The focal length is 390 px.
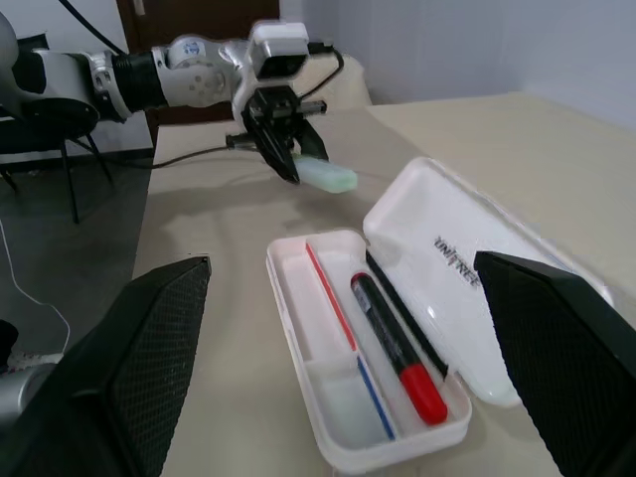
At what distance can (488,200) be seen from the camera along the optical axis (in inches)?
10.97

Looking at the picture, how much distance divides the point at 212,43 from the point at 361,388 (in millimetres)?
343

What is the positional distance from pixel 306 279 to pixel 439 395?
0.483ft

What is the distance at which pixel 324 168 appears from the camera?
1.124ft

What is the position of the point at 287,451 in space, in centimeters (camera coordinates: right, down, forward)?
(-1.4, 12.4, 22.4)

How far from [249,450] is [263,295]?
0.133 m

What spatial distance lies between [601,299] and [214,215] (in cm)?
40.9

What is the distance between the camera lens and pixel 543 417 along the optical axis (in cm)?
7.2

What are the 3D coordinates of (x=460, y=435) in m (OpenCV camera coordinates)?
(0.086, 0.115, 0.223)

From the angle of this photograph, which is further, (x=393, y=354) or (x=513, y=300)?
(x=393, y=354)

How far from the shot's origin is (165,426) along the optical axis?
0.230 feet

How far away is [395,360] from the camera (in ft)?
0.846

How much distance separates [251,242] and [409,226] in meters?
0.161

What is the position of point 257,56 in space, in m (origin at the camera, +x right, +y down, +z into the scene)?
(-0.046, -0.154, 0.333)

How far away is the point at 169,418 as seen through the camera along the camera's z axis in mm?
72

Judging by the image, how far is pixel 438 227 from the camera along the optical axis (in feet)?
0.994

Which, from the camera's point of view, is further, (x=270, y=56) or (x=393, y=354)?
(x=270, y=56)

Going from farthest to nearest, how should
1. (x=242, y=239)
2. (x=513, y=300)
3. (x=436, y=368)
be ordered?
(x=242, y=239) > (x=436, y=368) > (x=513, y=300)

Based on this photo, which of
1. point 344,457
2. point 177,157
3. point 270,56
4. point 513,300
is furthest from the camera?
point 177,157

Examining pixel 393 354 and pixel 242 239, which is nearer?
pixel 393 354

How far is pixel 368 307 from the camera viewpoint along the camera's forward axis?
29.6 centimetres

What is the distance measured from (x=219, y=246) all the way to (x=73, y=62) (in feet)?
0.702

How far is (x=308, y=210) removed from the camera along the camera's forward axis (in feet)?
1.465
